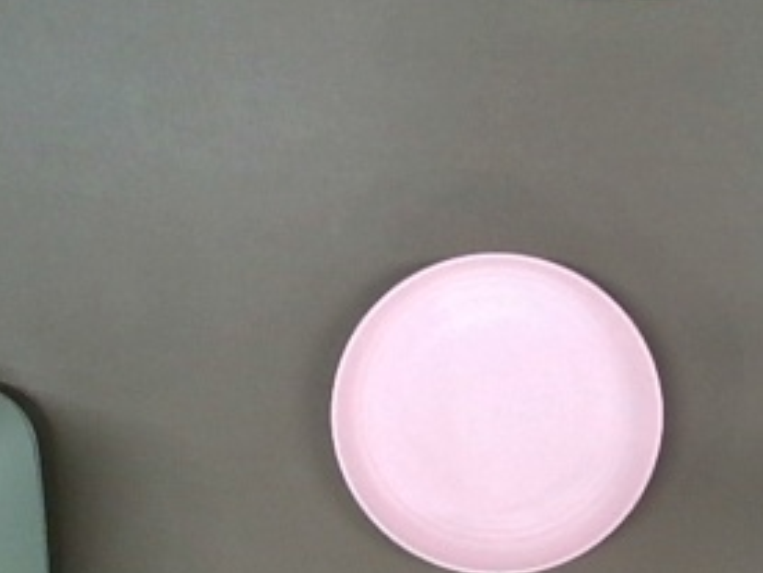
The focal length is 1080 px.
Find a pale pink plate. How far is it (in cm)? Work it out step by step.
Position in the image: (501, 413)
Edge pixels: (381, 298), (612, 529)
Span in the image = sqrt((612 - 381)^2 + (529 - 298)^2) = 327 px
Real span ≈ 19.6 cm
Distance = focal length * real span / span in the image = 1080 * 19.6 / 327 = 64.7 cm
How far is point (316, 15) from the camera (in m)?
0.635
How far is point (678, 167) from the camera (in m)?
0.648
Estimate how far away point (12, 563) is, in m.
0.614
